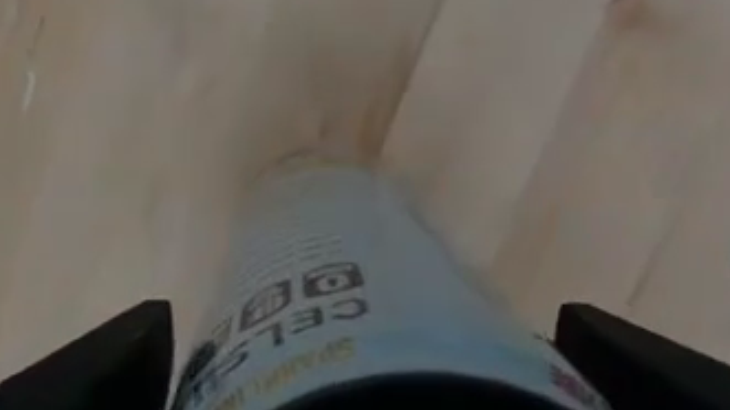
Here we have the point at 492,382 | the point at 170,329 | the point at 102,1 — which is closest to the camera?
the point at 492,382

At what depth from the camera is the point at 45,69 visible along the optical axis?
0.659 ft

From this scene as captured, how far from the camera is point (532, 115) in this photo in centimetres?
22.0

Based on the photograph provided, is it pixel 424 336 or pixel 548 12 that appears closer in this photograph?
pixel 424 336

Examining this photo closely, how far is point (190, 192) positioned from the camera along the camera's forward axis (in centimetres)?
21.3

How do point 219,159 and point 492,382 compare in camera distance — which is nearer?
point 492,382

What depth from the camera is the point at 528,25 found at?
0.214 meters

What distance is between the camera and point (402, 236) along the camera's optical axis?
0.130 meters

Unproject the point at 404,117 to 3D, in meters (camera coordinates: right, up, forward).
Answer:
(0.011, 0.026, 0.215)

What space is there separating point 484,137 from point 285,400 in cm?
15.5

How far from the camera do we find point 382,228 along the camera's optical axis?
5.35 inches

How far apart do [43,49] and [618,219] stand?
181mm

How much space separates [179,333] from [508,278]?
0.105 meters

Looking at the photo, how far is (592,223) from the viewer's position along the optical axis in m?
0.229

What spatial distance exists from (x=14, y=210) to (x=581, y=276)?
177 millimetres

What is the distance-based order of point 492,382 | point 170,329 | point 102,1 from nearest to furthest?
point 492,382 → point 170,329 → point 102,1

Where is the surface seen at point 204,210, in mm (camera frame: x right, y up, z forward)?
(-49, -2, 215)

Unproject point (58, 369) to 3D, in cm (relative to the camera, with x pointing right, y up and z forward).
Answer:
(-3.4, -1.8, 7.7)

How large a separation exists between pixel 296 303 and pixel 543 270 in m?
0.147

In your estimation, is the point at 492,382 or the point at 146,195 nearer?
the point at 492,382

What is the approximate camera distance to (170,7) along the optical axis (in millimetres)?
201

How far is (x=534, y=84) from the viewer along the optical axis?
0.218 metres

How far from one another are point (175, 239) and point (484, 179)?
0.316ft
